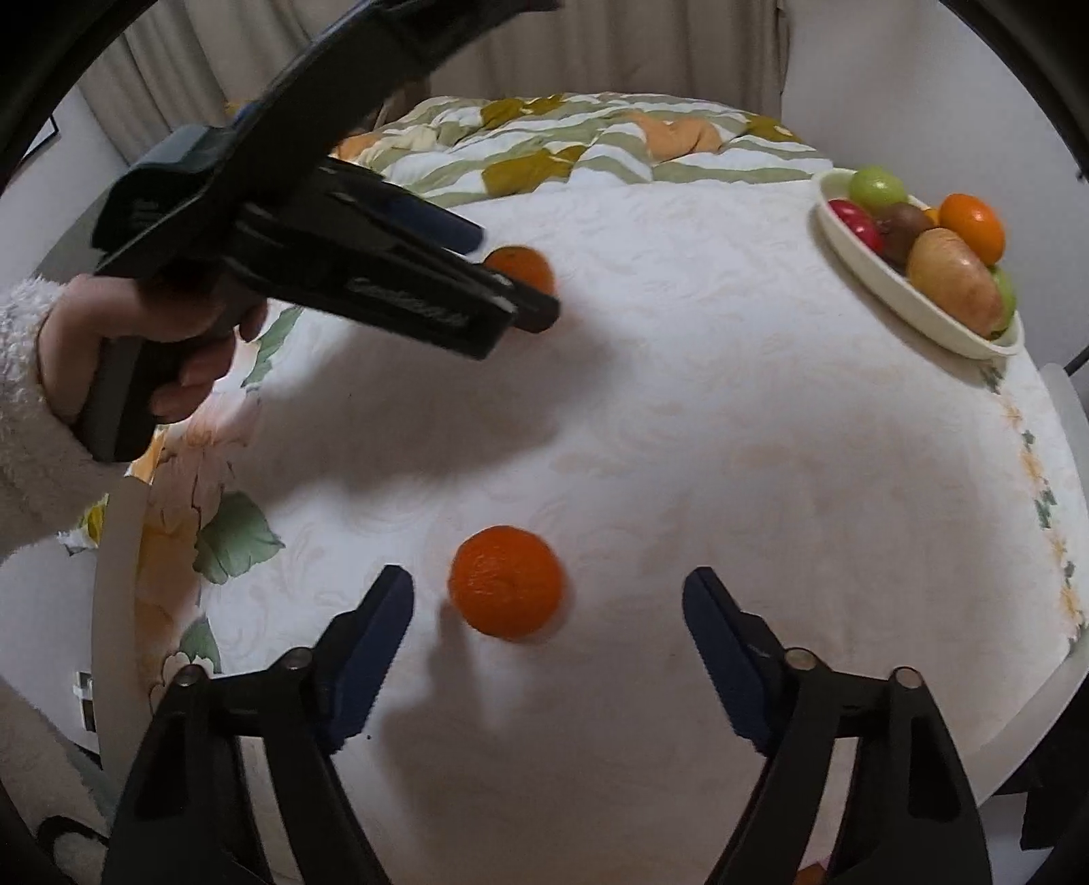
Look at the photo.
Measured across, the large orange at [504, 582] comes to 3.3cm.
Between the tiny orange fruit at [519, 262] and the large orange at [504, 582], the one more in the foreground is the large orange.
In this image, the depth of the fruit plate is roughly 16.0cm.
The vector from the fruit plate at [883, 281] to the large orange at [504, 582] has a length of 24.8cm.
